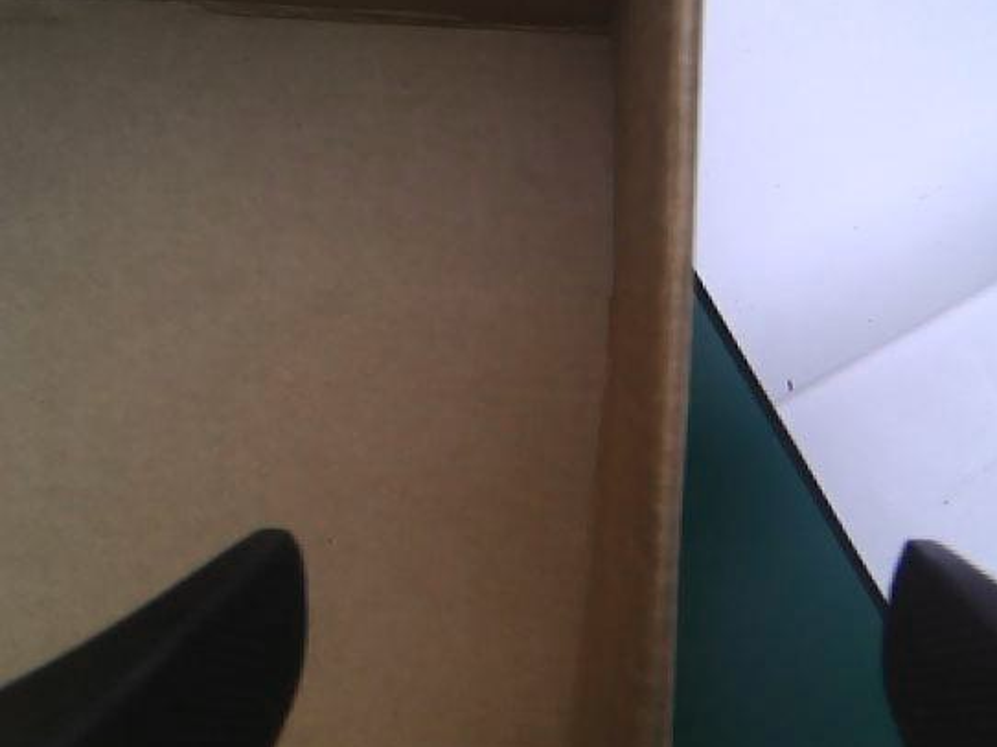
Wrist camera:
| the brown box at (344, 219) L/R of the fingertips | left |
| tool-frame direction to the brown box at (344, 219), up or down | up |
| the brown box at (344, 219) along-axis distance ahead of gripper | 11.4 cm |
